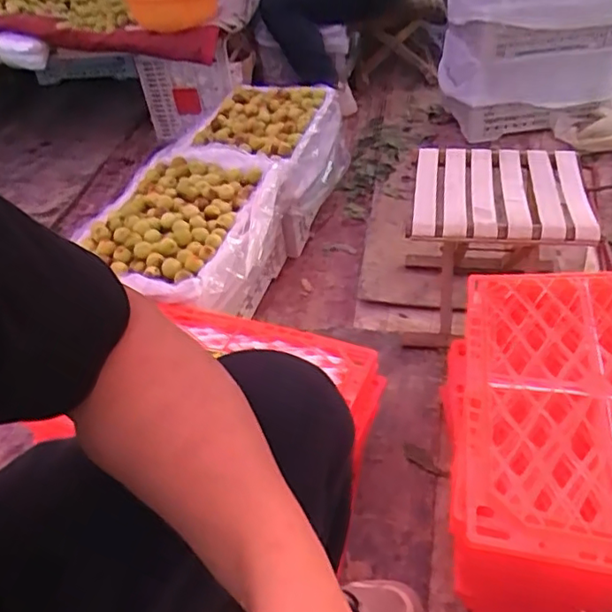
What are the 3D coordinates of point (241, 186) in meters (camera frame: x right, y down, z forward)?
(-0.135, -0.252, 1.271)

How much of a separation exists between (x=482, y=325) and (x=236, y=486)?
0.60 metres

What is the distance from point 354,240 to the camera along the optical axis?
151.0 centimetres

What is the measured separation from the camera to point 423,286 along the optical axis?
1.29 m

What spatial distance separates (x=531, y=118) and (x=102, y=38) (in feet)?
4.17

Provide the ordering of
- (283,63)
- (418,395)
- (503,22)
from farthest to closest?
(283,63)
(503,22)
(418,395)

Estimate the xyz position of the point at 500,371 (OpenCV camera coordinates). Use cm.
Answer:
(23.8, 8.1, 74.2)

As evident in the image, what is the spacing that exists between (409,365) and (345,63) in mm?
1477

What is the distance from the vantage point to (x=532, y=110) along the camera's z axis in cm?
170.6

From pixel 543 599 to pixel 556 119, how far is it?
55.75 inches

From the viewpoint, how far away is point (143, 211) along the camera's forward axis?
120.1 cm

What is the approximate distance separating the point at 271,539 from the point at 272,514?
0.57 inches

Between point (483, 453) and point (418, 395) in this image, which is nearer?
point (483, 453)

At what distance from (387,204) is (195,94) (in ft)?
2.54

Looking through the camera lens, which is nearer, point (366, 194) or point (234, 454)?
point (234, 454)

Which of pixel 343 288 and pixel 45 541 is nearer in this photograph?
pixel 45 541

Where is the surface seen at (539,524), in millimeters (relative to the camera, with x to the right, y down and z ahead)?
(223, 208, 576)

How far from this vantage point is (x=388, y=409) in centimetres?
107.9

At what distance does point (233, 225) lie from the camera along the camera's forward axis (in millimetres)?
1154

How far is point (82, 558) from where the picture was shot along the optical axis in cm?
44.0

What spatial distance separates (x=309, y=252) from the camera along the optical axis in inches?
61.37

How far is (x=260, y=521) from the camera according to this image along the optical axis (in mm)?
296

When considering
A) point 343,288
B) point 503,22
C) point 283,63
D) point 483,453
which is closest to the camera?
point 483,453
